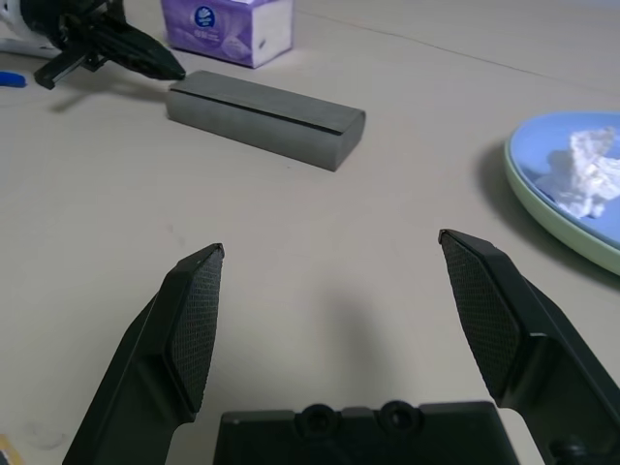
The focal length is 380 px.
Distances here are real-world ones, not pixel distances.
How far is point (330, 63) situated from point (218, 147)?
24.1 cm

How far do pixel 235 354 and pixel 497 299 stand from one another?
132mm

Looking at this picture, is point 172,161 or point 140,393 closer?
point 140,393

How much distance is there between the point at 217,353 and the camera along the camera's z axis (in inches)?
7.27

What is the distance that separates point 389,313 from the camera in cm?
21.3

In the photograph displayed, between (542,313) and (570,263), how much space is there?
0.715 ft

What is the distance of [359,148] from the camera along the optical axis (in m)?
0.334

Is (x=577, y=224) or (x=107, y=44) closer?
(x=577, y=224)

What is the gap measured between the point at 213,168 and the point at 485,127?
0.284 m

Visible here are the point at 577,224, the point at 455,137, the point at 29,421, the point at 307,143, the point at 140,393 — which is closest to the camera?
the point at 140,393

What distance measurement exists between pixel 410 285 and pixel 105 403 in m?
0.189

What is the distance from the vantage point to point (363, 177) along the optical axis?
0.998ft

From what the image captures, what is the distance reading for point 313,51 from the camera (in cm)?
50.0

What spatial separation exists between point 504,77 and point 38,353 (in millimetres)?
572

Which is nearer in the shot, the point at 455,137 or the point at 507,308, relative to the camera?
the point at 507,308

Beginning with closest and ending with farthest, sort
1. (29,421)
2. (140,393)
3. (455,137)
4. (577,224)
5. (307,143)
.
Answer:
1. (140,393)
2. (29,421)
3. (577,224)
4. (307,143)
5. (455,137)

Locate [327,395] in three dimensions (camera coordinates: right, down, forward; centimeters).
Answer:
(1.0, 7.6, 17.5)

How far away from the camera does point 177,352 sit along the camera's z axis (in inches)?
3.28

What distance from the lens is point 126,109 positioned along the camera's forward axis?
0.340 meters

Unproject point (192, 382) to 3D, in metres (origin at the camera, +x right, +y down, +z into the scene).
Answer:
(-0.027, 0.036, 0.090)

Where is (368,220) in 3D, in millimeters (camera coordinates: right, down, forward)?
(44, -9, 268)

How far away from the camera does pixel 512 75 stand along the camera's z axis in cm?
51.4

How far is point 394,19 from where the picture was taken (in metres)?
0.653
